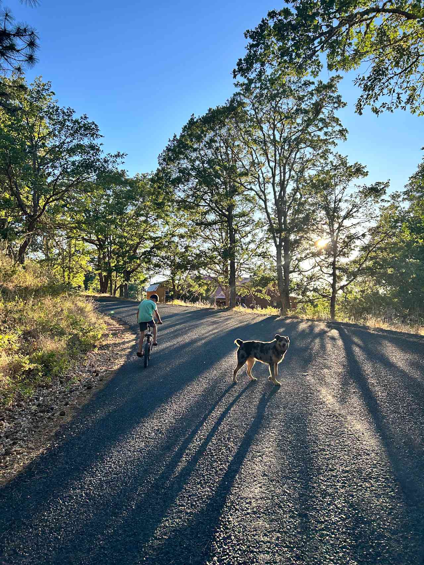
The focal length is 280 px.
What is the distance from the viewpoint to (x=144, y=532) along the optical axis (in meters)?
2.30

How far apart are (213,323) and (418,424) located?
10607mm

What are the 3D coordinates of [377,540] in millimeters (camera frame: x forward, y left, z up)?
(2137, -1243, -1936)

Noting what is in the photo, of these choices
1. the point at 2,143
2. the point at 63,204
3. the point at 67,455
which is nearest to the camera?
the point at 67,455

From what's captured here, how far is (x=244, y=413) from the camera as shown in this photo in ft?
14.5

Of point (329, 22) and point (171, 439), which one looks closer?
point (171, 439)

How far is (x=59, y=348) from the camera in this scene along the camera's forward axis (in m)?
6.87

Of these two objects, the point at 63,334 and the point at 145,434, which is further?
the point at 63,334

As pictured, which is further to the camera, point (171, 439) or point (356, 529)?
point (171, 439)

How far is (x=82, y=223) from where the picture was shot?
16500 millimetres

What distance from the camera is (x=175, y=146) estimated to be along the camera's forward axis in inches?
906

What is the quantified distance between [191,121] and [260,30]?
17.0m

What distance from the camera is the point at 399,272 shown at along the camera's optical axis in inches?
810

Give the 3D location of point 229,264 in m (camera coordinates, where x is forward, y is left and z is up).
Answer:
(24.34, -1.52, 1.56)

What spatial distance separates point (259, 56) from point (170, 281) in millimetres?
22418

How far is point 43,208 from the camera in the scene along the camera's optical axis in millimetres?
15648

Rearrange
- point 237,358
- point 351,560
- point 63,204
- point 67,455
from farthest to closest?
point 63,204, point 237,358, point 67,455, point 351,560

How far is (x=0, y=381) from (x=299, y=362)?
6201 mm

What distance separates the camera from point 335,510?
243cm

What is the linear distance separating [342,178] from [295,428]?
18.9 m

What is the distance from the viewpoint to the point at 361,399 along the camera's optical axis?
15.5 ft

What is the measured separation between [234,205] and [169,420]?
20984 millimetres

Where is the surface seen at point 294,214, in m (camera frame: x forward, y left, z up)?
(19.56, -5.68, 4.65)
